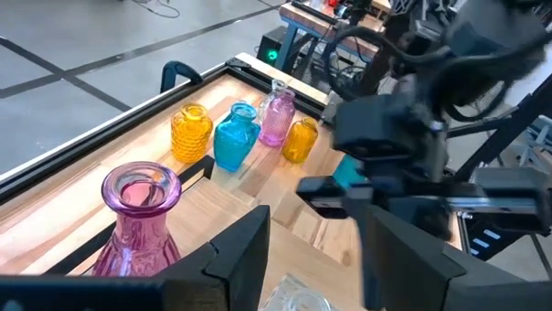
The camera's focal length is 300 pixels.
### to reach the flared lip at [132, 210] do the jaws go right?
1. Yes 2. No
2.

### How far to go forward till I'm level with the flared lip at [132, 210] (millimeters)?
17 mm

